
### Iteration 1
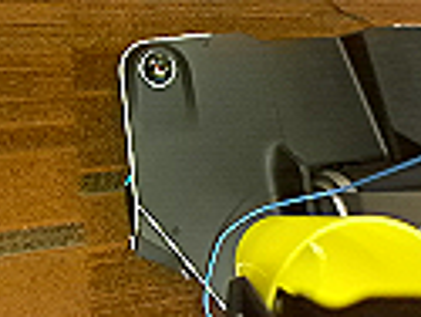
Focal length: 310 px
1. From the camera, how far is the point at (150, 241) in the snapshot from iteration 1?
The camera is 402 millimeters from the point at (150, 241) in the snapshot from iteration 1.
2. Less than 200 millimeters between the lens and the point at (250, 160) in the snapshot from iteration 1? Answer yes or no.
no

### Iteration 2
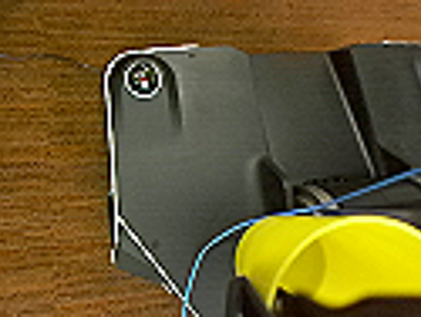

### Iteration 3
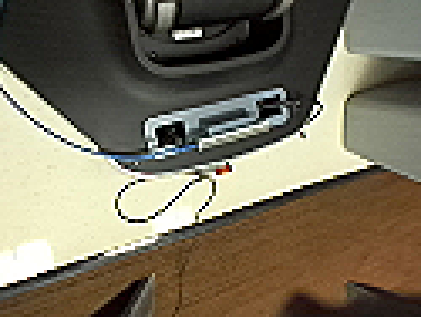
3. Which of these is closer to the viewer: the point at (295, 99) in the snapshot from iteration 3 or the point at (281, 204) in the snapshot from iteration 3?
The point at (295, 99) in the snapshot from iteration 3 is nearer.
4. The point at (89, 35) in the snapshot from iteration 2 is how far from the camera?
Its depth is about 712 millimeters.
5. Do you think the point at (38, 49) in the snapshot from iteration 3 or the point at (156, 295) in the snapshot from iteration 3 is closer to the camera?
The point at (38, 49) in the snapshot from iteration 3 is closer to the camera.
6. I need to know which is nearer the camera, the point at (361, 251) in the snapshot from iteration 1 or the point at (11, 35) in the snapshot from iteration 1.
The point at (361, 251) in the snapshot from iteration 1 is closer to the camera.
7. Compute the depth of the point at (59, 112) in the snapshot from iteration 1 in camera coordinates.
Close to 686 millimeters.
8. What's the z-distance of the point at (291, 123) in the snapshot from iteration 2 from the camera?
524 millimeters from the camera.
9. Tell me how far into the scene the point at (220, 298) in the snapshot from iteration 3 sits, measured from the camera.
1007 millimeters, roughly.
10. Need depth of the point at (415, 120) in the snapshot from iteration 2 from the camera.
The point at (415, 120) in the snapshot from iteration 2 sits about 539 millimeters away.
